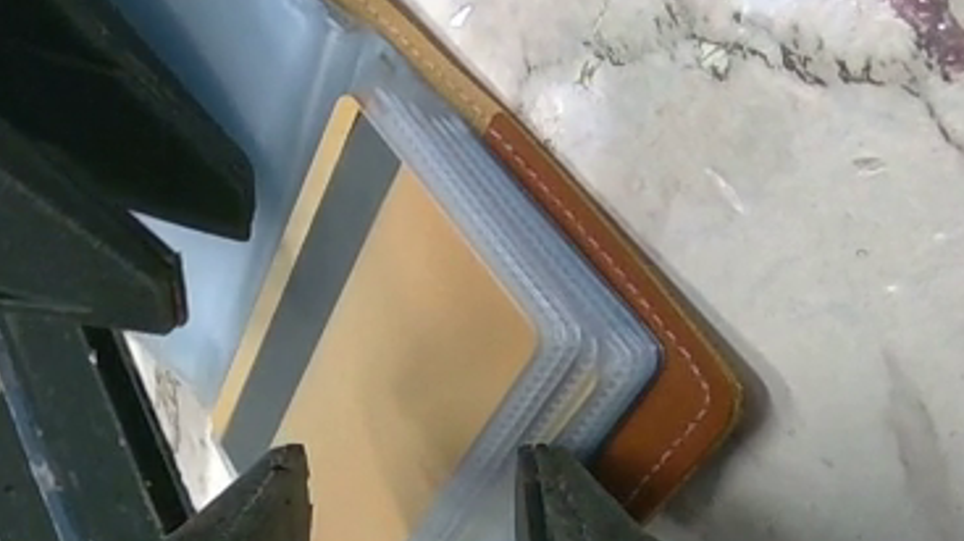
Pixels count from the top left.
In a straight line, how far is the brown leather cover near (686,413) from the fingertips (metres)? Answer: 0.040
